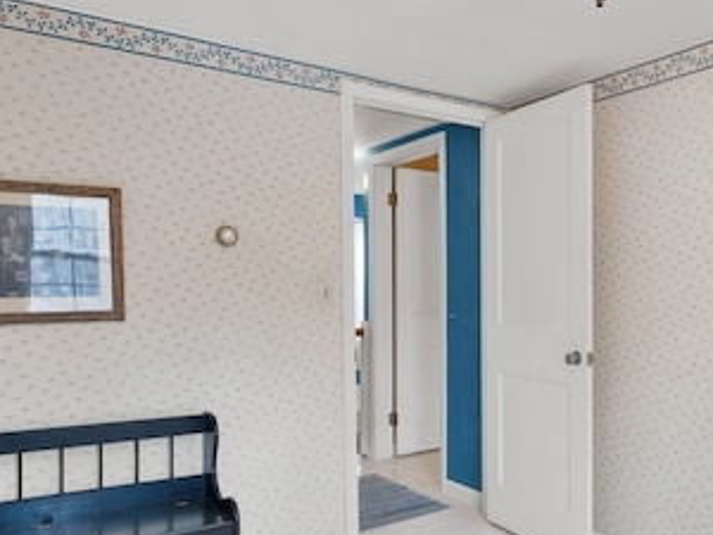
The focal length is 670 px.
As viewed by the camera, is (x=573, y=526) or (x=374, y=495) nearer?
(x=573, y=526)

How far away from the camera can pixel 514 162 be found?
334 cm

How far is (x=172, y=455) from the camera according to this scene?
2882 mm

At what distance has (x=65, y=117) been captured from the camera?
2793mm

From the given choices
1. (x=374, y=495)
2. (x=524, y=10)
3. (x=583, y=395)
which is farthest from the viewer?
(x=374, y=495)

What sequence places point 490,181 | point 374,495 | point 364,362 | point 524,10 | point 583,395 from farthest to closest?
point 364,362
point 374,495
point 490,181
point 583,395
point 524,10

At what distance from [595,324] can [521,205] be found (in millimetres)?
699

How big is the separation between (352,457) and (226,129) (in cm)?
158

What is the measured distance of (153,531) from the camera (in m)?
2.48

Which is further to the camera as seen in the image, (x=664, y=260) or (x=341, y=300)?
(x=341, y=300)

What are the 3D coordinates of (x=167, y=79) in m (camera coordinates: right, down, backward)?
(-0.70, -0.73, -2.95)

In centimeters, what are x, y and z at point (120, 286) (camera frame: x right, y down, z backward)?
(-86, 8, -282)

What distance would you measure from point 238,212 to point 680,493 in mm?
2251

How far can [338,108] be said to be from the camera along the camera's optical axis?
3247mm

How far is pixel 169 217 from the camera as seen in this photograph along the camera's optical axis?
293cm

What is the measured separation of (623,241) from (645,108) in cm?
61

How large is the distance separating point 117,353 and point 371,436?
2.66m

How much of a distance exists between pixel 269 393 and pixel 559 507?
144cm

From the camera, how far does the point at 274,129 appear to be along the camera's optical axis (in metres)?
3.12

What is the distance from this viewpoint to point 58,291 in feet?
8.99

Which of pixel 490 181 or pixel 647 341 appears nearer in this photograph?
pixel 647 341

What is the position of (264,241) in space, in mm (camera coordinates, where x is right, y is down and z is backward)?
(-363, -105, -3091)

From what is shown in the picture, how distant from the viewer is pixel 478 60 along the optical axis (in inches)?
116
